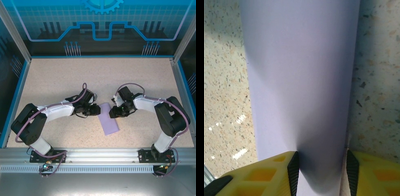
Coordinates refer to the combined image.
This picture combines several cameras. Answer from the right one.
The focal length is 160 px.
* **the paper near (299, 82) above/below tool axis (wrist cam) (centimeters):** up 4.2
* **fingertips to the paper near (299, 82) along approach axis (centimeters):** 1.5
* **the paper near (299, 82) horizontal side vs hand:** left
